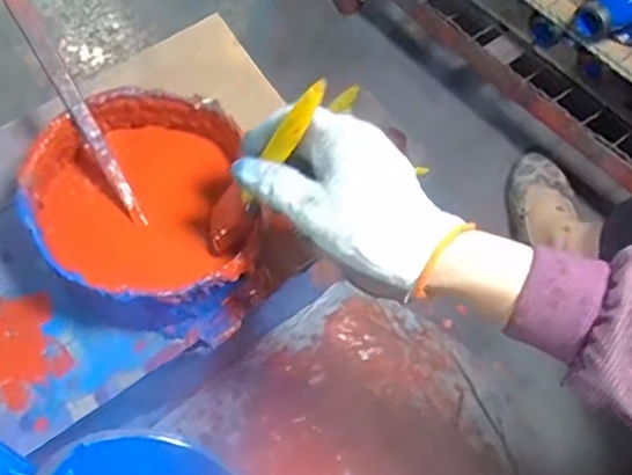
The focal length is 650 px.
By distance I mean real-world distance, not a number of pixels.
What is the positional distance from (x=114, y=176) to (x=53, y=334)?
137 millimetres

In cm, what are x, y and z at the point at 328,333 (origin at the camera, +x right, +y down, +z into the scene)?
(1.4, 11.0, 74.7)

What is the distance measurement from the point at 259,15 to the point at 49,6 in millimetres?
320

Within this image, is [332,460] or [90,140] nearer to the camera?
[90,140]

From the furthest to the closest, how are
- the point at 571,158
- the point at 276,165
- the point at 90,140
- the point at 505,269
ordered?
the point at 571,158 → the point at 90,140 → the point at 276,165 → the point at 505,269

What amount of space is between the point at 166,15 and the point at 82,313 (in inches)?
24.30

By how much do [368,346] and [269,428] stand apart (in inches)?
5.62

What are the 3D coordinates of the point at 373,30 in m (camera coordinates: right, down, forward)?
(0.088, -0.317, 0.994)

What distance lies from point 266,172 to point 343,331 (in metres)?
0.40

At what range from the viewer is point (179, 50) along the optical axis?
598 mm

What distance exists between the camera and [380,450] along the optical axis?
0.70 meters

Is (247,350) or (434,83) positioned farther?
(434,83)

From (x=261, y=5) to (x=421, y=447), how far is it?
2.263 feet

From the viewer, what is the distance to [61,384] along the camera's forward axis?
1.617 ft

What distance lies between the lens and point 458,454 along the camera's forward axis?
685mm

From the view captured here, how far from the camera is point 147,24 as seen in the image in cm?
98.3

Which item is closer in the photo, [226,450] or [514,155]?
[226,450]

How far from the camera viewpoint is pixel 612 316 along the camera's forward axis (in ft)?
1.02

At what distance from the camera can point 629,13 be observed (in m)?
0.70

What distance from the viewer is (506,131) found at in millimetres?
926

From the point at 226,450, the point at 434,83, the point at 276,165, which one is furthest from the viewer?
the point at 434,83

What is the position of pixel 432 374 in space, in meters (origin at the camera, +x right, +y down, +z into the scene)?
(0.131, 0.154, 0.728)

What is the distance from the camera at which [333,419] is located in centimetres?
71.5
